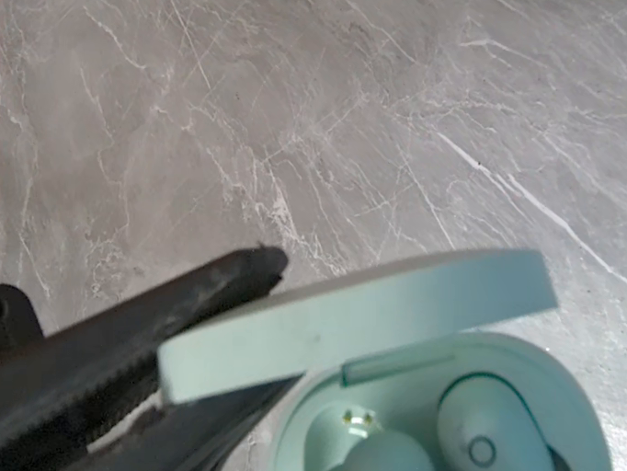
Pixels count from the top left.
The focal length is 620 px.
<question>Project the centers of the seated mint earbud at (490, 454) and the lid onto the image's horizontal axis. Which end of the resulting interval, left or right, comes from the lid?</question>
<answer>left</answer>
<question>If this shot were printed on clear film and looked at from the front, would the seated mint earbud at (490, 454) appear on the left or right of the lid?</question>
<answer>right</answer>
